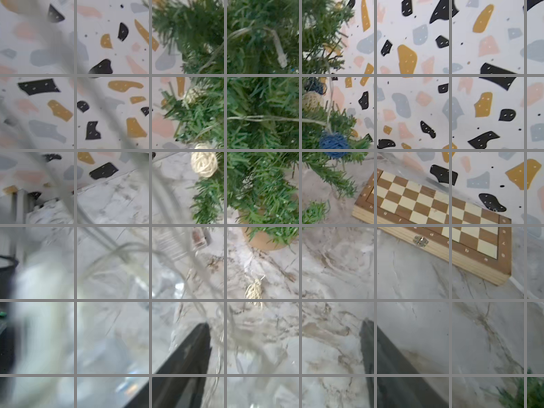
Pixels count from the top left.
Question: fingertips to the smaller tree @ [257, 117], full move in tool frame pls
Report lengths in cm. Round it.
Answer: To get to the smaller tree @ [257, 117]: 3 centimeters to the left, 6 centimeters up and 15 centimeters forward.

